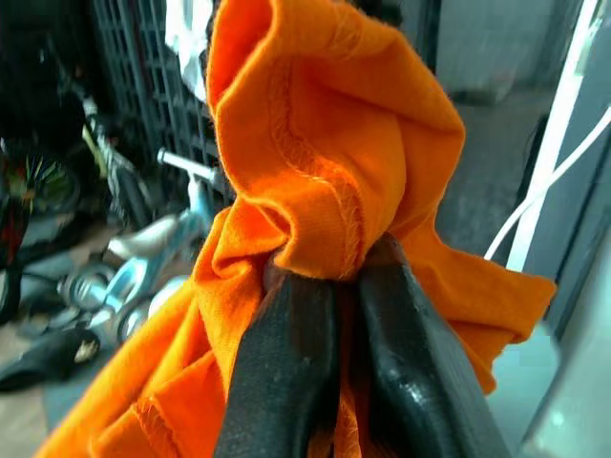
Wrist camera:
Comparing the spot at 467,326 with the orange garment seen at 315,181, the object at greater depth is the spot at 467,326.
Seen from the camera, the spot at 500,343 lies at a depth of 11.5 centimeters.
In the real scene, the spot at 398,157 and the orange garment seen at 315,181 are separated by 2.0 centimeters, point to point.
